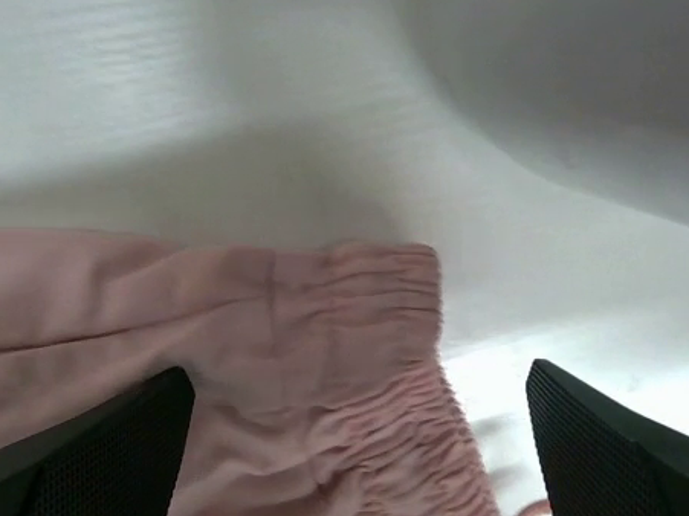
the point at column 495, row 399 range from camera: 0.198 m.
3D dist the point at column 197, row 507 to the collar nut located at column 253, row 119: No collar nut in view.
the point at column 229, row 29 range from camera: 0.160 m.
elastic waistband position in the image: column 397, row 373
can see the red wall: NO.
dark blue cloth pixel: Not in frame.
